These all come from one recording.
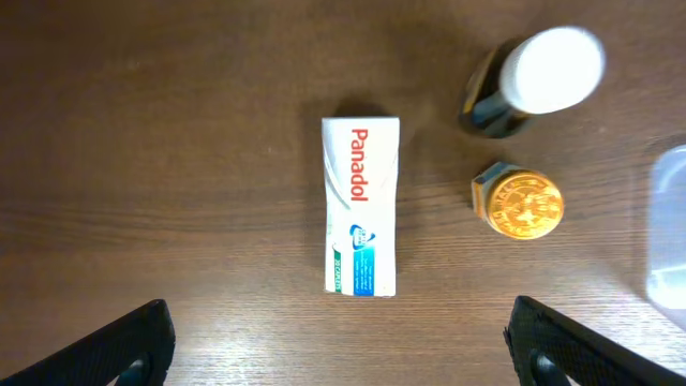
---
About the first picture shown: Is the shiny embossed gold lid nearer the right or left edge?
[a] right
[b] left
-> [a]
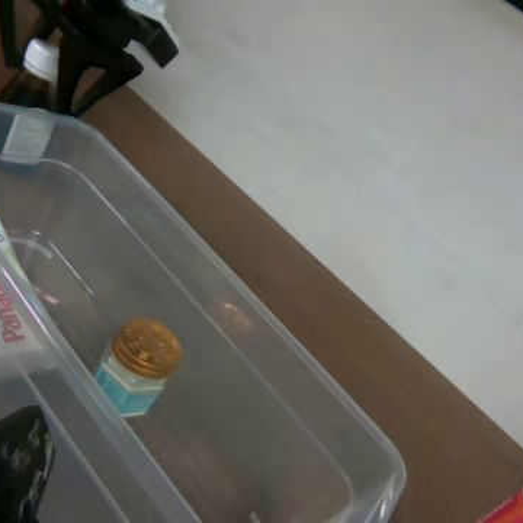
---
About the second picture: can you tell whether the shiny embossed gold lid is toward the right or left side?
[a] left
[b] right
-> [a]
